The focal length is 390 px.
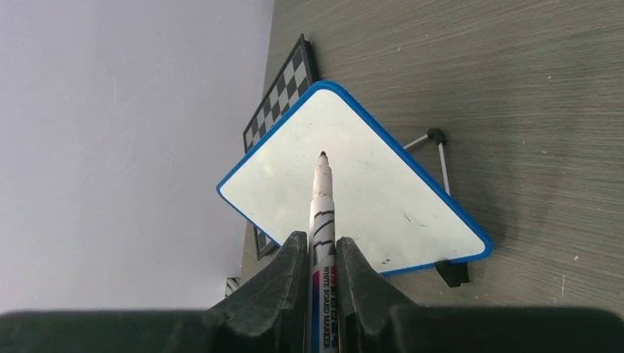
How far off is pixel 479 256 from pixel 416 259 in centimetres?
7.2

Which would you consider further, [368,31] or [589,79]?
[368,31]

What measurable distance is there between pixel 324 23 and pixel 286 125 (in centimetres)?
40.5

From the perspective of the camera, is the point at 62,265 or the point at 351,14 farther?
the point at 62,265

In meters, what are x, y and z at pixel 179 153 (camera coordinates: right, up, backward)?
(-0.300, 0.051, -0.910)

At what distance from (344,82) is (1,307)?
0.801 metres

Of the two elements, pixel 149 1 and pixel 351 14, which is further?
pixel 149 1

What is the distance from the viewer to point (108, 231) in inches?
33.96

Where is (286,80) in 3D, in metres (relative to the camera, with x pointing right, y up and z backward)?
(-0.047, 0.182, -0.757)

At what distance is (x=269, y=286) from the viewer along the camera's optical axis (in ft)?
0.303

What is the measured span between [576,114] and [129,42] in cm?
82.0

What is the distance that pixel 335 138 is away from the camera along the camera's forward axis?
0.333 meters

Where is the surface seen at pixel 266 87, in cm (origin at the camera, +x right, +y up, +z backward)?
(-10.1, 20.0, -90.5)

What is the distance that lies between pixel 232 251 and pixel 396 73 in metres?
0.668

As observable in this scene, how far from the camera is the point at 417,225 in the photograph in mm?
358

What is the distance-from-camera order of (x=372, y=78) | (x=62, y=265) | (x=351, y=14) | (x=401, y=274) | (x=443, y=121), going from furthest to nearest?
(x=62, y=265) > (x=351, y=14) > (x=372, y=78) > (x=401, y=274) > (x=443, y=121)

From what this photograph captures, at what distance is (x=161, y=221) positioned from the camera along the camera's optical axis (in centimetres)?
91.2

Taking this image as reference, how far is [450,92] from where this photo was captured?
16.74 inches

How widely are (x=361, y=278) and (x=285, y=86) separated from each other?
2.259ft

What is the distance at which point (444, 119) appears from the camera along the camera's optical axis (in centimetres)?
42.8

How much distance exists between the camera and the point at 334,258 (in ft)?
0.432

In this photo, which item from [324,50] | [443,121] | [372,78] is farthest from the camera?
[324,50]

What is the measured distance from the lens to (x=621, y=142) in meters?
0.275
